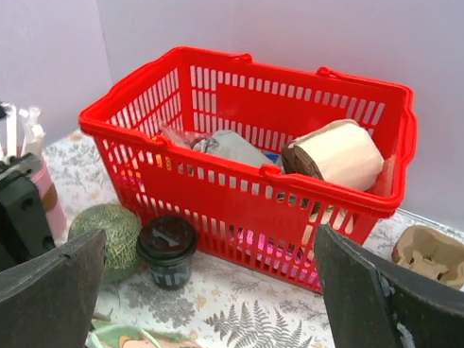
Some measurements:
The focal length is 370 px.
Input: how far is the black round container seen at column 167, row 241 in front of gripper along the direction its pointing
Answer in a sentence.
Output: Only counting the approach direction, the black round container seen at column 167, row 241 is forward of the fingertip plane by 206 mm.
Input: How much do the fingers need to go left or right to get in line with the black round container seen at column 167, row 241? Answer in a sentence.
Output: The arm's lateral step to align the jaws with the black round container seen at column 167, row 241 is 65 mm to the left.
